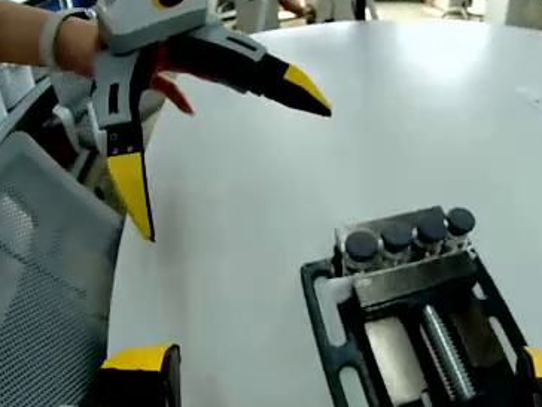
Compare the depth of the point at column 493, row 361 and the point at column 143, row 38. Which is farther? The point at column 143, row 38, I'd say.
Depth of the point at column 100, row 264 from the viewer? Depth: 0.288 m.
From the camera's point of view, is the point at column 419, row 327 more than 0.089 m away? yes
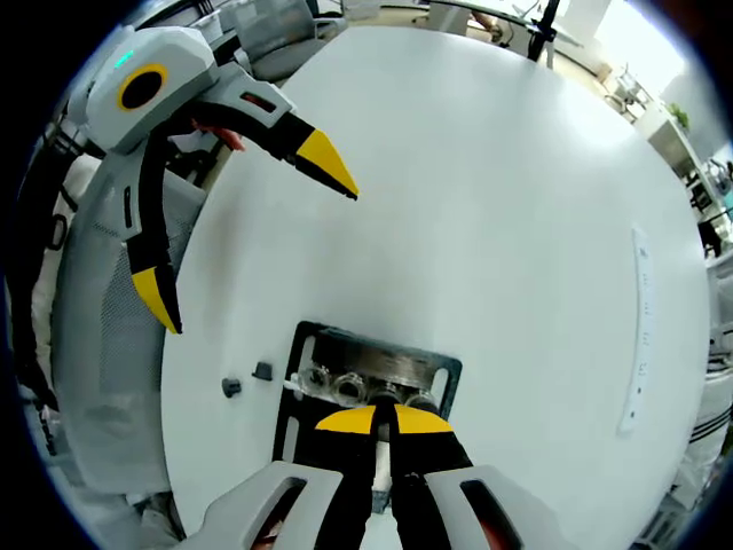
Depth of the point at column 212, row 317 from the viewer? Depth: 0.202 m.
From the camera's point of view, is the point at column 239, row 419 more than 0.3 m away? no
